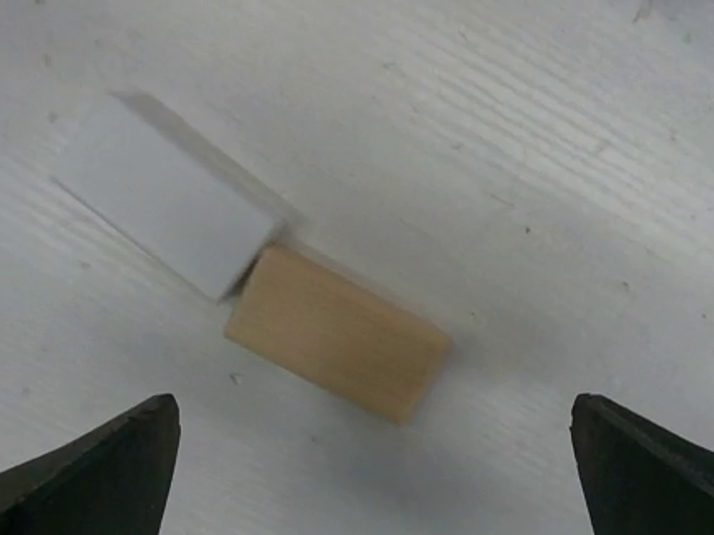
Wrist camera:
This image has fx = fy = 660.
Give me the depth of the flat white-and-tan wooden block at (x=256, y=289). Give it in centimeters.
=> Around 18.2 cm.
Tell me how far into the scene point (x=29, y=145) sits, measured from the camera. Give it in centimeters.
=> The depth is 19.7 cm.
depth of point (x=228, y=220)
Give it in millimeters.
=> Depth: 183 mm.
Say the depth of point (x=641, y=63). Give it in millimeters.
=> It's about 181 mm away.
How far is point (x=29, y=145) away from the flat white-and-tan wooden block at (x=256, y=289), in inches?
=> roughly 3.2 in
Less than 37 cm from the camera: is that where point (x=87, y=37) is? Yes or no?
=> yes
